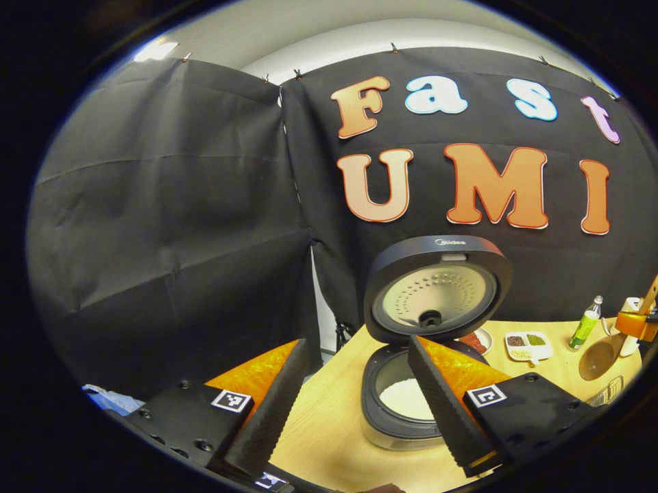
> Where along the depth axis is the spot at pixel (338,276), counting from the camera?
The depth is 1.138 metres.
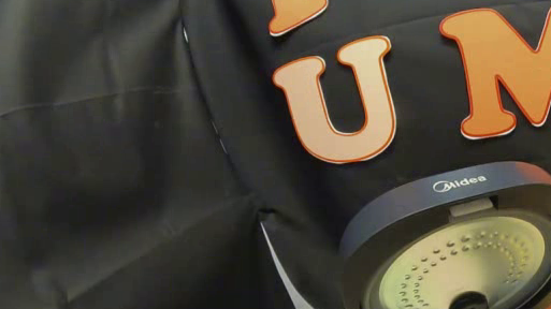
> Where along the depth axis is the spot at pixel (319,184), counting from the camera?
The depth is 0.945 metres.
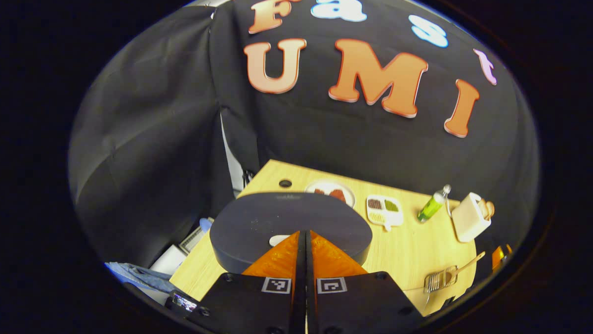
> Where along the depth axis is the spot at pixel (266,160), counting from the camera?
The depth is 0.971 metres.
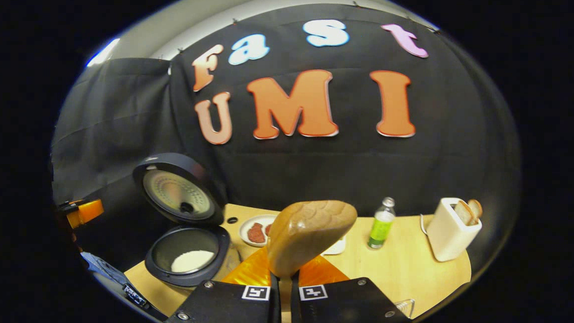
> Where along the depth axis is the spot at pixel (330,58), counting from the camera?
The depth is 0.506 metres.
